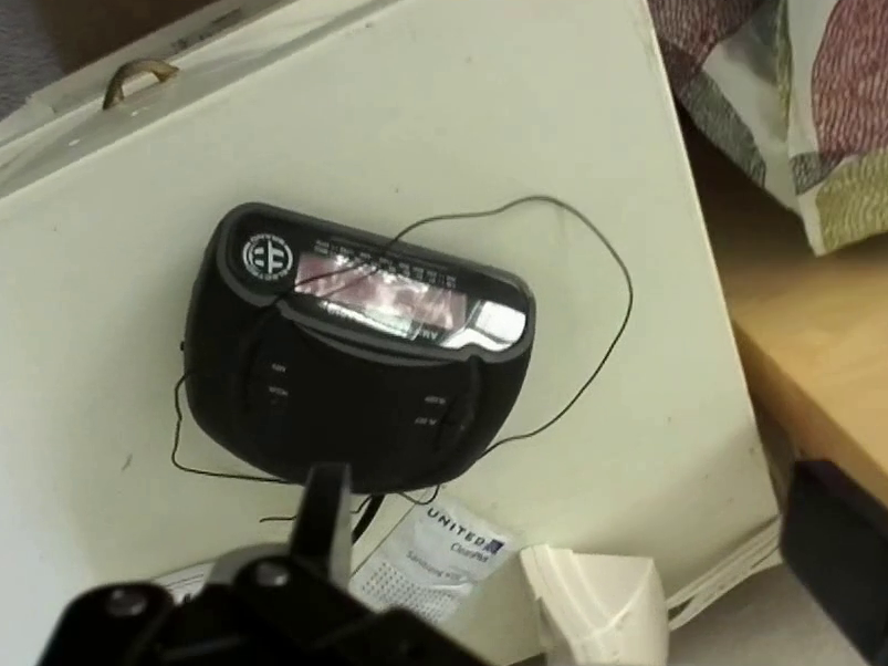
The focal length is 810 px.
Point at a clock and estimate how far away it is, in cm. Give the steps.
Position in the image: (361, 354)
Edges: (187, 317), (512, 408)
Size in the image = √((512 - 187)² + (408 - 317)²) = 337 px
True size ≈ 13.7 cm
Distance = focal length × true size / size in the image = 810 × 13.7 / 337 = 32.9 cm
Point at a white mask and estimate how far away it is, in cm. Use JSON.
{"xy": [603, 603], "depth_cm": 40.6}
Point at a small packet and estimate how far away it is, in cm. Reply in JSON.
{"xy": [438, 553], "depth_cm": 42.9}
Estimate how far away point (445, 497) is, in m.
0.417
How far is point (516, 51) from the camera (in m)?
0.304
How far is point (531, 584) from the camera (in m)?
0.424
